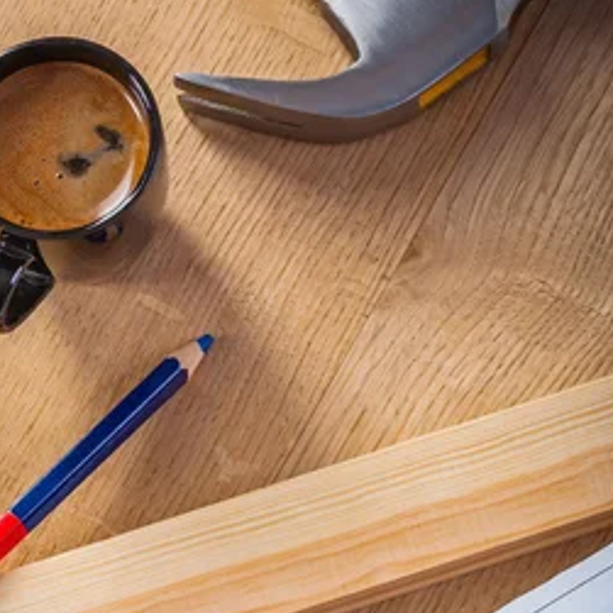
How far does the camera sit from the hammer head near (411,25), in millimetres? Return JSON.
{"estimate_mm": 727}

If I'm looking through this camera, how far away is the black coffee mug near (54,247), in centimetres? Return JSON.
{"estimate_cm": 68.7}

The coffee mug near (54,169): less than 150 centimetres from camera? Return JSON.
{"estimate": true}

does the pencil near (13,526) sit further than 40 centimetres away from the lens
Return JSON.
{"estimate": true}

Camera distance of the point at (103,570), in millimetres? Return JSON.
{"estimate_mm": 725}

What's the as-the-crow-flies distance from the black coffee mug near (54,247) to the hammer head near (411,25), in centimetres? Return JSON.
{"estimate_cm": 13.9}

